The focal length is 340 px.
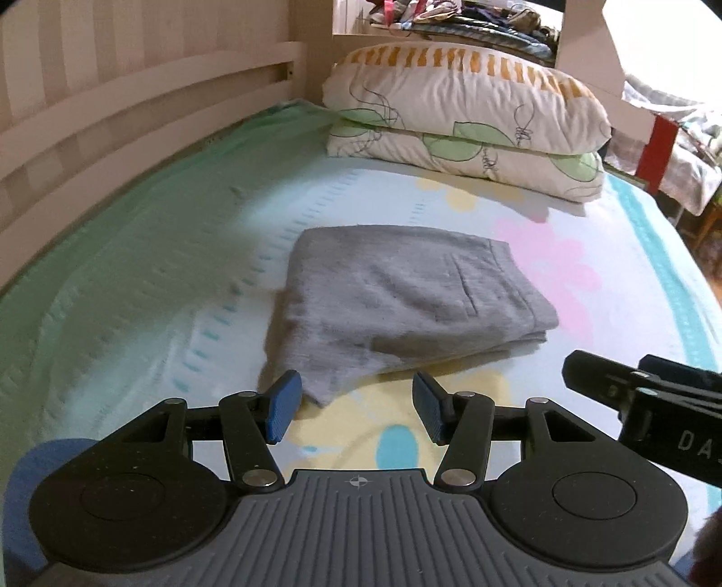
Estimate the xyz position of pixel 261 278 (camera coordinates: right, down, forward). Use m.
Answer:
(-0.127, -0.036, 0.397)

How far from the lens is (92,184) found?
416 millimetres

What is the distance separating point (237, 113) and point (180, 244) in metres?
0.522

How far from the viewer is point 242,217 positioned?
0.498 meters

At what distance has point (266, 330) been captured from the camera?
0.339 meters

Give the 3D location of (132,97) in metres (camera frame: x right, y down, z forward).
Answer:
(-0.471, -0.424, 0.454)

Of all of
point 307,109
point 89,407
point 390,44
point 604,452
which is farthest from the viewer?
point 307,109

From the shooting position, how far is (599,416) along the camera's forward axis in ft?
0.911

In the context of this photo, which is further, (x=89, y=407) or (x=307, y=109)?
(x=307, y=109)

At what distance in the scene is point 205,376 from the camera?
29.2cm

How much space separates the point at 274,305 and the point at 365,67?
23.29 inches

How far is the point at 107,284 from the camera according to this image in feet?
1.216

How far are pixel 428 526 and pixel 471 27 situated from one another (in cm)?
199.0

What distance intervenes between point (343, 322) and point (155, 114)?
65.1 centimetres

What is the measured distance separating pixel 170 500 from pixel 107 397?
310mm

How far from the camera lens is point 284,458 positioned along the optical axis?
24.4cm

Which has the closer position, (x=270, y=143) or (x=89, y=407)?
(x=89, y=407)

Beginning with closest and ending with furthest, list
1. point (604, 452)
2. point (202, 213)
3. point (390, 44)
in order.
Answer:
point (604, 452)
point (202, 213)
point (390, 44)

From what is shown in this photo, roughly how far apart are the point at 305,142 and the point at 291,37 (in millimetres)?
592

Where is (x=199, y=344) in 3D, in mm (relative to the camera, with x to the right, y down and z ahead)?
(-174, 38, 320)

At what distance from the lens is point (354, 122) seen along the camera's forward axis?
2.223ft

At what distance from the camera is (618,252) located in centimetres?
51.6
